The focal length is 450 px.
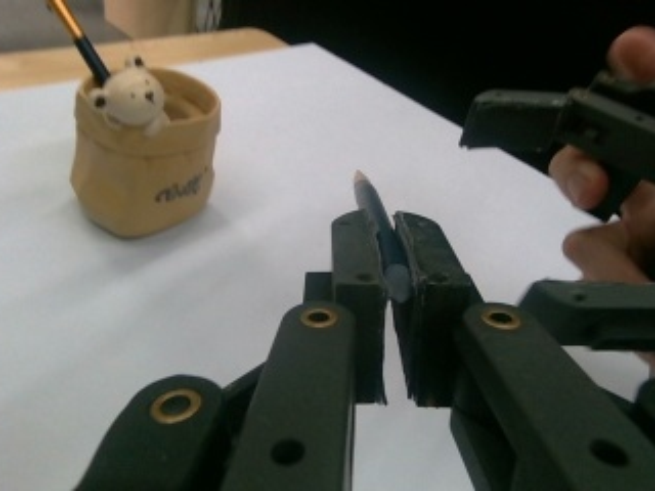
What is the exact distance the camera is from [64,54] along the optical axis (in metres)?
0.454

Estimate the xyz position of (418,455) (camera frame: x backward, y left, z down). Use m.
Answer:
(-0.222, -0.046, 0.106)

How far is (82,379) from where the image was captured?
0.674 feet

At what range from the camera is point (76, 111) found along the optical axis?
239 mm

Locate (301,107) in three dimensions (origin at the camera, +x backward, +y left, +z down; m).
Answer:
(-0.463, 0.026, -0.144)

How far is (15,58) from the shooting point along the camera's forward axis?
1.389 ft

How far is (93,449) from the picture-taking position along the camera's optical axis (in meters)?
0.186

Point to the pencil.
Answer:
[375, 215]

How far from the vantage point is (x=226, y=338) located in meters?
0.242

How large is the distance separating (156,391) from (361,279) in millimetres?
39

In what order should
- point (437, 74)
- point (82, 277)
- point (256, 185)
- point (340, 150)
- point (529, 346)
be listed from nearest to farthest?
point (529, 346) → point (82, 277) → point (256, 185) → point (340, 150) → point (437, 74)

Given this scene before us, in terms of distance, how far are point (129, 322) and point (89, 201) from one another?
3.11 inches

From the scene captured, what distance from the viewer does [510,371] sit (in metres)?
0.061

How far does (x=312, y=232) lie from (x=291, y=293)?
0.063m

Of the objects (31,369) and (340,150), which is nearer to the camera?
(31,369)

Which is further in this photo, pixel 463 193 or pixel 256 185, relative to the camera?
pixel 463 193

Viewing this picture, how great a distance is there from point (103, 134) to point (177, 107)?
0.070 m

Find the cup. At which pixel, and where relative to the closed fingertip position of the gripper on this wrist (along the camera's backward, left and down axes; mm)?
(144, 170), offset (-132, 112, -43)

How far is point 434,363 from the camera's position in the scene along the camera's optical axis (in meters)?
0.084
